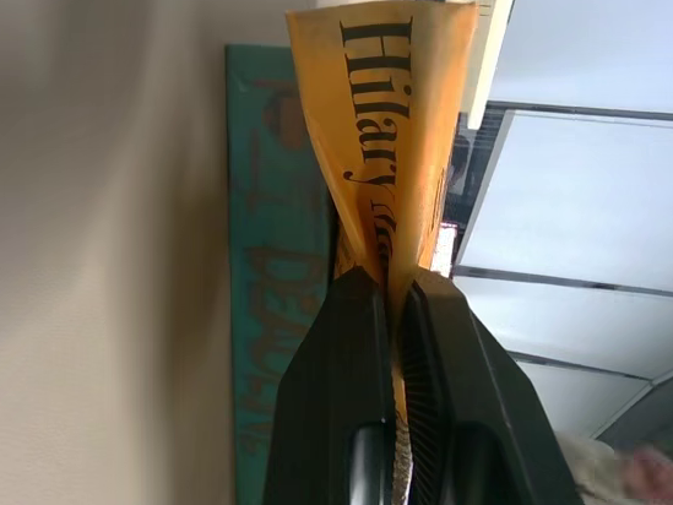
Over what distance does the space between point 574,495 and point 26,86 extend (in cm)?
9.3

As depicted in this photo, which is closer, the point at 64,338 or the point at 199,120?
the point at 64,338

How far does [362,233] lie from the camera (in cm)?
9.1

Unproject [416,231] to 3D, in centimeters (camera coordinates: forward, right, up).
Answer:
(8.4, 1.4, 0.4)

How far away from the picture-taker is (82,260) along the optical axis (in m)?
0.087

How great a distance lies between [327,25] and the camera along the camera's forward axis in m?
0.083

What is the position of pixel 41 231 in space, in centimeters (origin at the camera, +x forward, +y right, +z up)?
(7.7, -4.7, 0.3)

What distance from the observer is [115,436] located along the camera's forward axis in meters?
0.104

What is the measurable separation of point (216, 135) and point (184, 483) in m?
0.099

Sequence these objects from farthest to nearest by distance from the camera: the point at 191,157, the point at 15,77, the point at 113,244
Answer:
the point at 191,157
the point at 113,244
the point at 15,77

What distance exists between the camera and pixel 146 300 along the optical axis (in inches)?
4.25

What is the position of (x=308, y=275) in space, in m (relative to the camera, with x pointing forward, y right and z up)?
(0.144, -0.008, -0.007)

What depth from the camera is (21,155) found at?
72mm

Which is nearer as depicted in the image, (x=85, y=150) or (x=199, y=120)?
(x=85, y=150)

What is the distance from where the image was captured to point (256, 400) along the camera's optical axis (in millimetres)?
167

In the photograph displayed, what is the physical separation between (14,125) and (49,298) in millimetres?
28

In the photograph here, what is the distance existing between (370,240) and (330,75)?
0.031 metres

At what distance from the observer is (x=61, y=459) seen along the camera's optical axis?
0.089 m

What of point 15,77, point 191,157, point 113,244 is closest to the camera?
point 15,77

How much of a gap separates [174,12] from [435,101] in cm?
6.3

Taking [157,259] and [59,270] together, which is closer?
[59,270]

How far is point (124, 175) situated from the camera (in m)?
0.094

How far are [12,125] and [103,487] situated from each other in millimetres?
76
